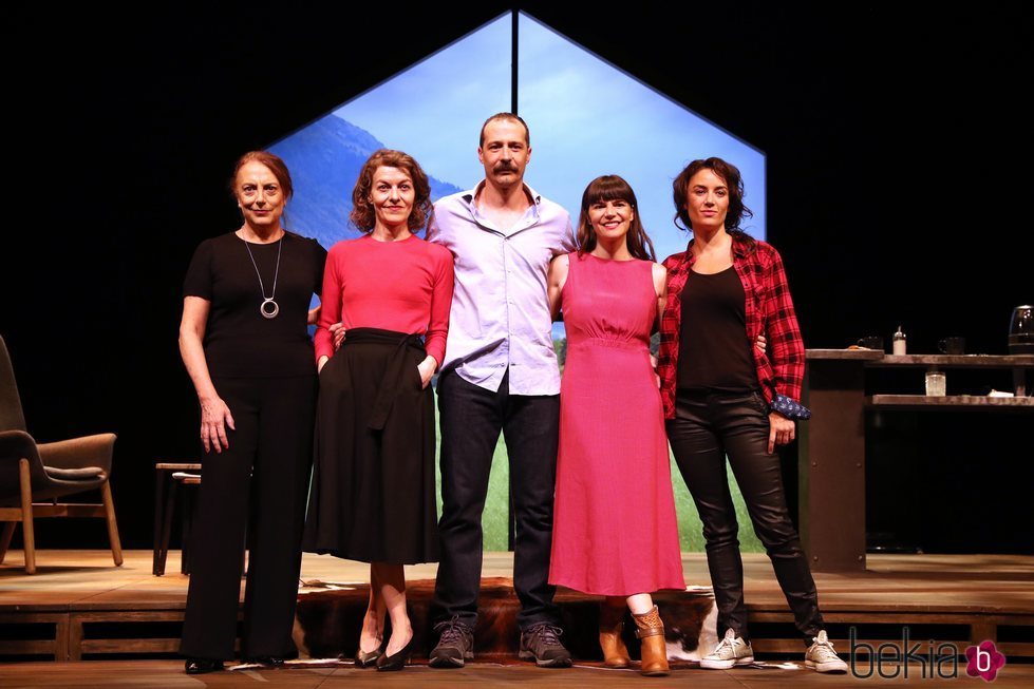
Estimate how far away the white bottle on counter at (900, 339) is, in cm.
525.0
